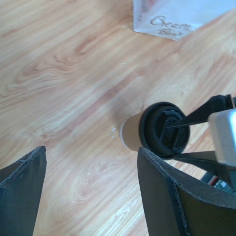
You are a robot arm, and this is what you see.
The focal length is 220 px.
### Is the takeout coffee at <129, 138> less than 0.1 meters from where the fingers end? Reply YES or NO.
NO

